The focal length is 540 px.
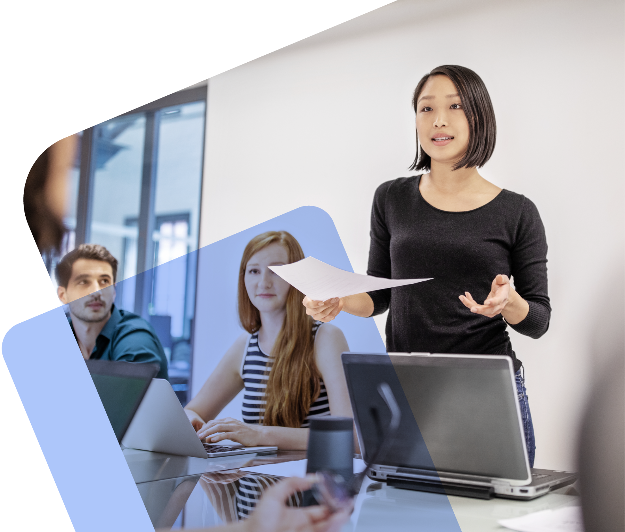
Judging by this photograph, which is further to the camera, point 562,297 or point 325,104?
point 325,104

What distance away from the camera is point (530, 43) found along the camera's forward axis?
66.0 inches

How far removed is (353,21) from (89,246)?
176 cm

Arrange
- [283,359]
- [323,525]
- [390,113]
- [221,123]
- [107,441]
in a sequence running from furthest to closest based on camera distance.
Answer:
[221,123] → [390,113] → [283,359] → [107,441] → [323,525]

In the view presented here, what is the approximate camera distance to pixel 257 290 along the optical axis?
1415 mm

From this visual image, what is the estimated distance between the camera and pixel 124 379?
104cm

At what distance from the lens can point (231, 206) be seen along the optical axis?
8.03ft

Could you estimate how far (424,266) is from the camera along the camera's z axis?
171 centimetres

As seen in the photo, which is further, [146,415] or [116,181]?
[116,181]

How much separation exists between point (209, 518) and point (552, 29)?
166cm

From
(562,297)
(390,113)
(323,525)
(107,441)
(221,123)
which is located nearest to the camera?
(323,525)

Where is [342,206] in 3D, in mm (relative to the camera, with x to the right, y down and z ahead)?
(116, -228, 2053)

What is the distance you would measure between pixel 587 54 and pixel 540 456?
1.18 meters

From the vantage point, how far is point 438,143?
1.79 m

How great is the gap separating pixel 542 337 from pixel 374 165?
843 millimetres

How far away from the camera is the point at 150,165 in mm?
2783

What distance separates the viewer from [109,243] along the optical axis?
2818 mm

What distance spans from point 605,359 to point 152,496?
1261 millimetres

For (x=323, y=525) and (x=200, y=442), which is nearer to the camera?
(x=323, y=525)

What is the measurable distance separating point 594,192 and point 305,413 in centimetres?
104

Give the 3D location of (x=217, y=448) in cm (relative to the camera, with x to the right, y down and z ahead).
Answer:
(-19, 37, 110)

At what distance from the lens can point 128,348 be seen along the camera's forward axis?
3.73ft

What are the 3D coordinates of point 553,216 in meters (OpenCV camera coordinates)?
(0.72, -0.15, 1.61)
